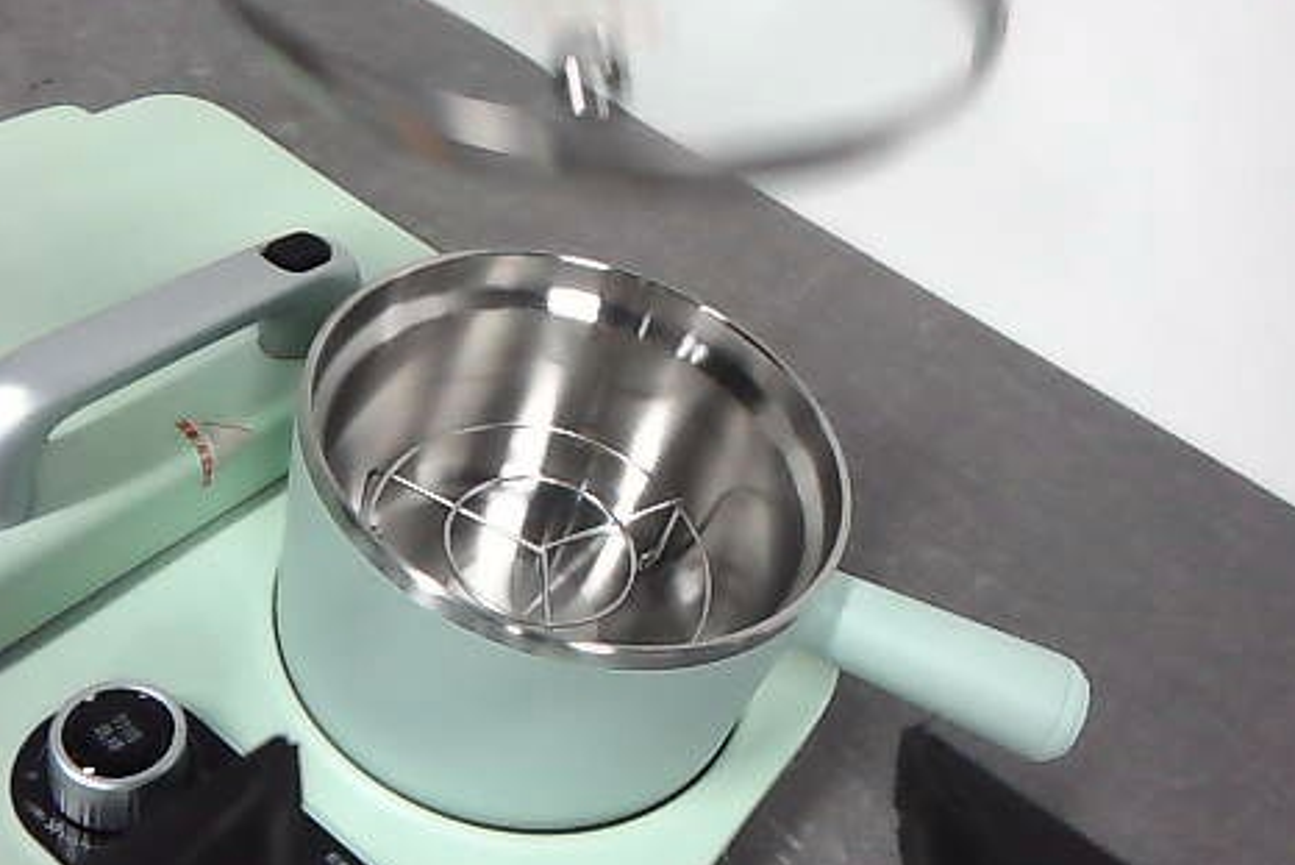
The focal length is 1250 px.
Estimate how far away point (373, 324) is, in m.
0.361
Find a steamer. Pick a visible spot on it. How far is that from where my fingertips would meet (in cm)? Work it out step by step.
Where the fingertips would meet: pixel (607, 775), depth ≈ 12.3 cm
Steamer: pixel (523, 677), depth ≈ 30.1 cm
Forward = object depth - fingertip depth = 30.1 - 12.3 = 17.8 cm
Right of the fingertips ≈ -1.9 cm
Down from the fingertips ≈ 1.9 cm
Total distance = √(forward² + right² + down²) = √(17.8² + (-1.9)² + 1.9²) = 18.0 cm
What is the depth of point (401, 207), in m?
0.641
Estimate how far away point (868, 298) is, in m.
0.696
